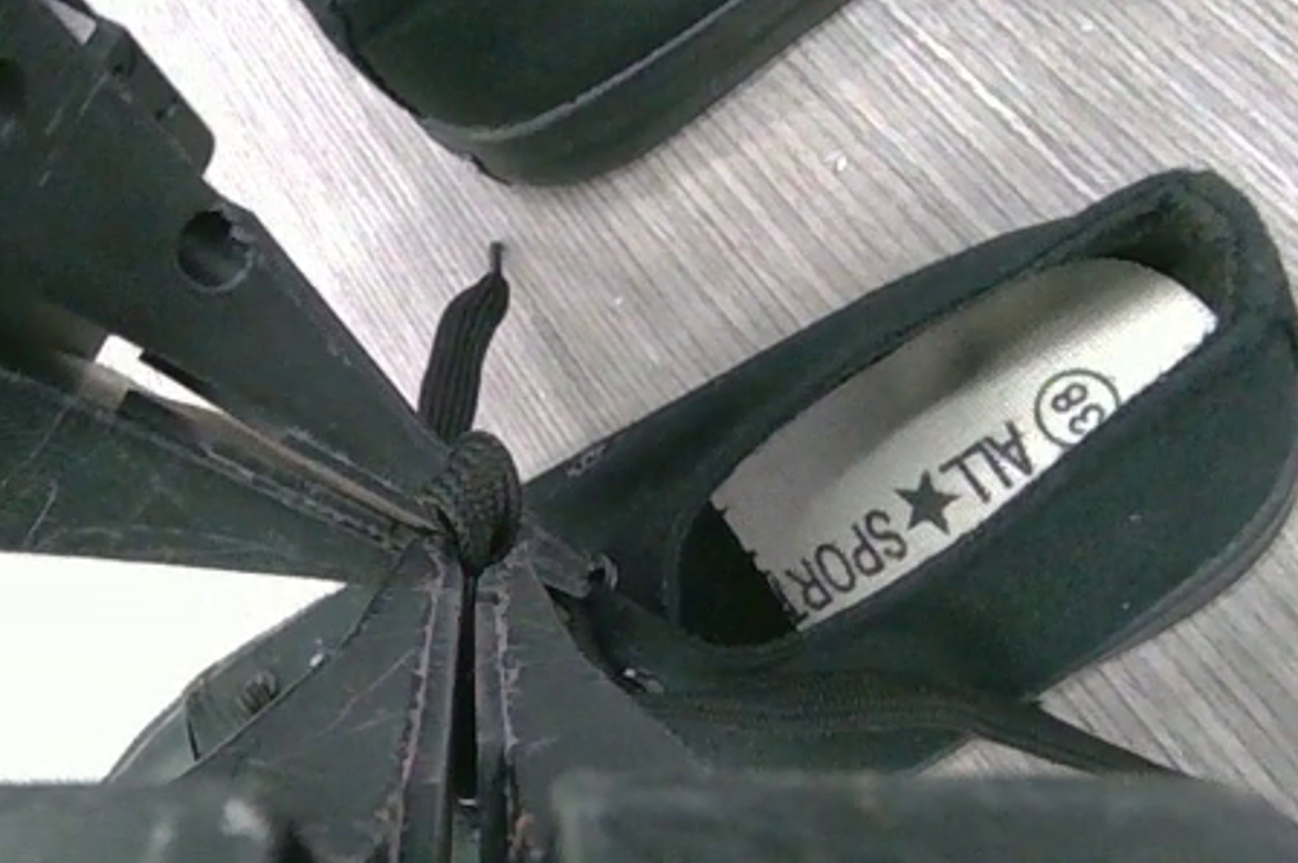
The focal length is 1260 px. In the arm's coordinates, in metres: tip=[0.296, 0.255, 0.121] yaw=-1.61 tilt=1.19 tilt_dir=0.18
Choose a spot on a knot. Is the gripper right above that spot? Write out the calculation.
Knot: pixel (473, 490)
Where the gripper would land: (736, 641)
Error right in the image ≈ -0.002 m
Error up in the image ≈ 0.012 m
Image right, in the arm's axes = (cos(yaw), sin(yaw)) = (cos(-1.61), sin(-1.61)) = (-0.039, -0.999)
Image up, in the arm's axes = (-sin(yaw), cos(yaw)) = (0.999, -0.039)
Move = error right × image right + error up × image up = -0.002 × (-0.039, -0.999) + 0.012 × (0.999, -0.039) = (0.012, 0.002) m
Goal = tip + move = (0.296, 0.255) + (0.012, 0.002) = (0.308, 0.257) m
Length of the move = √(0.012² + 0.002²) = 0.012 m
Lined up (within 0.02 m)? 0.012 < 0.02, so yes
